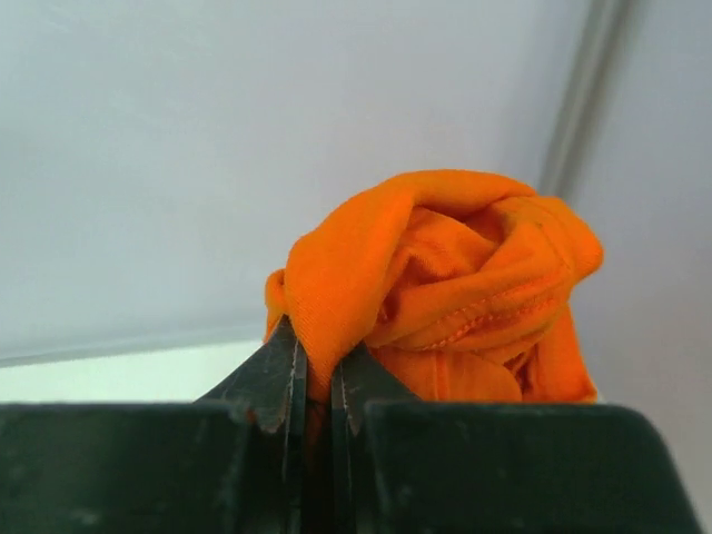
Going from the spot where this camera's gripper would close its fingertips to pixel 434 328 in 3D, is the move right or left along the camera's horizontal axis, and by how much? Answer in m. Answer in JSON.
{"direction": "right", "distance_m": 0.030}

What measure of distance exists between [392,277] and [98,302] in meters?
0.656

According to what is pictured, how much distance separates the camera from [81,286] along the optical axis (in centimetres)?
63.2

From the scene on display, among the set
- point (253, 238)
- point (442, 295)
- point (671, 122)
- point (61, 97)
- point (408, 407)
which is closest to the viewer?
point (408, 407)

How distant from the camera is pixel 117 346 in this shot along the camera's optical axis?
2.401ft

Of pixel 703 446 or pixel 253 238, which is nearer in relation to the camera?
pixel 703 446

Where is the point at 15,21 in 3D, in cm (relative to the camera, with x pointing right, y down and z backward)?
(-28.4, -20.4, -38.4)

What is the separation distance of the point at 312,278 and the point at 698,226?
0.382 m

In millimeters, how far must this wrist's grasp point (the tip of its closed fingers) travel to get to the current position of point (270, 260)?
495

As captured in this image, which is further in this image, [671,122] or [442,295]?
[671,122]

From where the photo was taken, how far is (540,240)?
13.1cm

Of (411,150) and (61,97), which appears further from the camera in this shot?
(411,150)

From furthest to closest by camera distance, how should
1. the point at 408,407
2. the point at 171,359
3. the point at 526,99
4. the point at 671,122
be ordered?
the point at 171,359
the point at 526,99
the point at 671,122
the point at 408,407

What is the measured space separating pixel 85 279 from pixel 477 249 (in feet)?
2.068

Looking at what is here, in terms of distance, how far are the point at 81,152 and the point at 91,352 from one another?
0.377 meters

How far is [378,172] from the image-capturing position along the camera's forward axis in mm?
543

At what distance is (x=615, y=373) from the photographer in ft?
1.685

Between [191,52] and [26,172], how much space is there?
23.5cm

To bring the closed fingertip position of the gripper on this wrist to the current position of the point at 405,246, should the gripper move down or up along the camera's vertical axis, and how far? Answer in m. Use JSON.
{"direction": "up", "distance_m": 0.023}

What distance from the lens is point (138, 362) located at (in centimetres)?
71.3

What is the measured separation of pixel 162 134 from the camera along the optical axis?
47.6cm

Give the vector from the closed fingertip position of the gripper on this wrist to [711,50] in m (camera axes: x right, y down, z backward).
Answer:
(0.257, -0.168, -0.195)

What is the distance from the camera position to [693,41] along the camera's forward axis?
1.176ft

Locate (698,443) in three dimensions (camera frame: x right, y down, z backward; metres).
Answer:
(0.279, 0.145, -0.403)

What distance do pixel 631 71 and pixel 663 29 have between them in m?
0.047

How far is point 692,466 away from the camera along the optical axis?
1.351ft

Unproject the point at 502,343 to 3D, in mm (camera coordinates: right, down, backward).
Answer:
(39, 20, -130)
